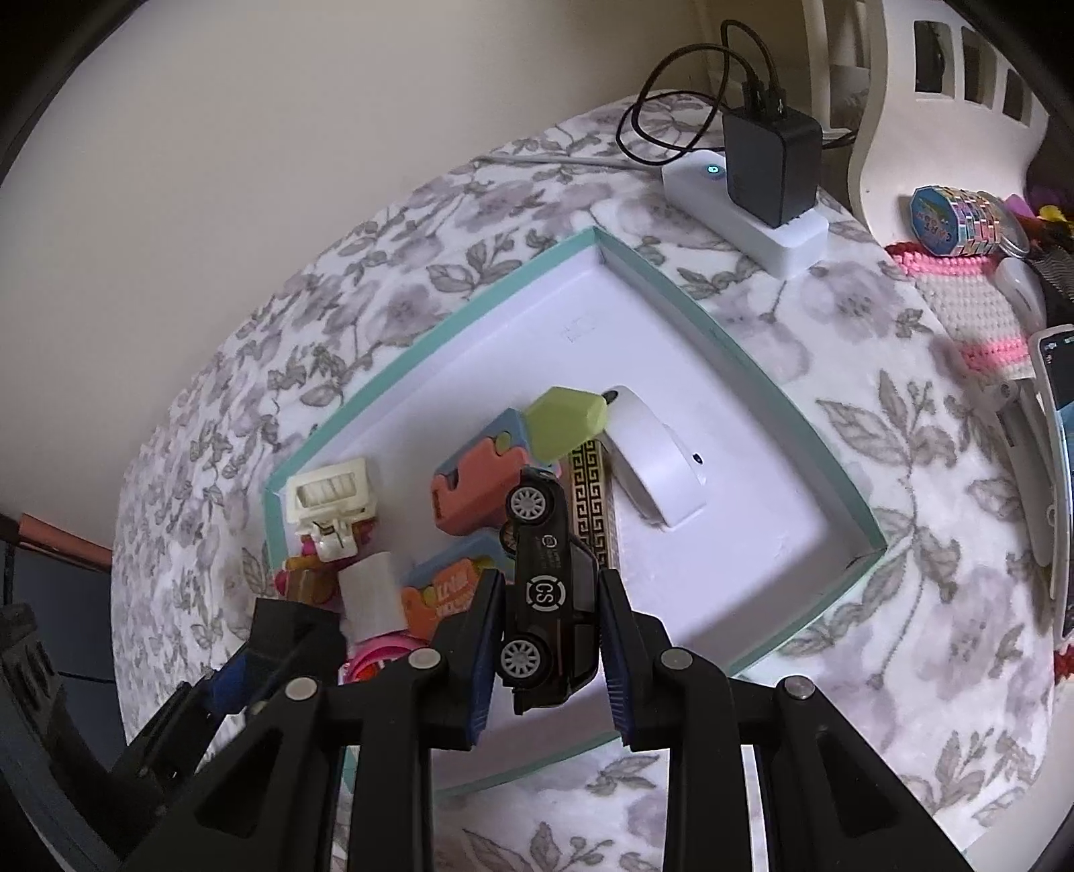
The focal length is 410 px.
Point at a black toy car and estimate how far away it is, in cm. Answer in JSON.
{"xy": [550, 652], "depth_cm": 9.4}
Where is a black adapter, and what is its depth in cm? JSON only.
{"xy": [780, 180], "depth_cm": 13.9}
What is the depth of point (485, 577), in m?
0.107
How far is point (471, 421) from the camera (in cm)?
23.2
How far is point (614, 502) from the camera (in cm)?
18.9
